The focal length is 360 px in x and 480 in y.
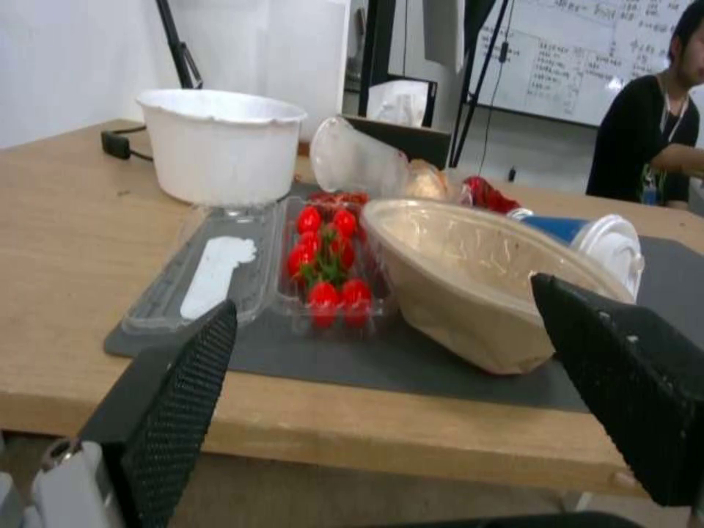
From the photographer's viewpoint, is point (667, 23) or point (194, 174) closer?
point (194, 174)

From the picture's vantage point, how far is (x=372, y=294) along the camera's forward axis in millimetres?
291

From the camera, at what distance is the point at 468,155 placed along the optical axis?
2.811 metres

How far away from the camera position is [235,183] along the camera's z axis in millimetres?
438

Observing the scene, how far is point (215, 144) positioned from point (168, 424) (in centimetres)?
37.8

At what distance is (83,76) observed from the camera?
2.372ft

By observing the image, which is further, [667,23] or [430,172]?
[667,23]

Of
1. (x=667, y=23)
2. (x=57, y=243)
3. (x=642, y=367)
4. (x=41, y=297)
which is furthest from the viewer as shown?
(x=667, y=23)

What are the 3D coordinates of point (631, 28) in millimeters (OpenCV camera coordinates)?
(1829, -1211, 2312)

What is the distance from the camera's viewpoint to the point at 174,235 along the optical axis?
381 millimetres

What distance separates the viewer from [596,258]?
0.957 ft

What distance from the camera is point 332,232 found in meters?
0.345

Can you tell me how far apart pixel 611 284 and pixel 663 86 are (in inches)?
73.87

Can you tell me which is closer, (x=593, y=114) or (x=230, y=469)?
(x=230, y=469)

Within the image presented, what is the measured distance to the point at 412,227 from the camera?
0.337 m

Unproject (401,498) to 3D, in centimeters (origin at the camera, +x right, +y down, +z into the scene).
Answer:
(14.0, 49.9, 104.7)

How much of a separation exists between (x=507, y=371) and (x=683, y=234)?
0.639 metres

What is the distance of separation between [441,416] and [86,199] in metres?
0.446

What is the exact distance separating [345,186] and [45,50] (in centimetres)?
68.8

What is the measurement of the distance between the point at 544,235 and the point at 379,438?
0.661 ft

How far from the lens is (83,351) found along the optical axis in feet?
0.753

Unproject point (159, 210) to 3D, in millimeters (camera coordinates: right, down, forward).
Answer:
(-234, -55, 423)

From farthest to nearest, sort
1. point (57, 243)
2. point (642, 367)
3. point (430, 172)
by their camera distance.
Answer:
point (430, 172) > point (57, 243) > point (642, 367)
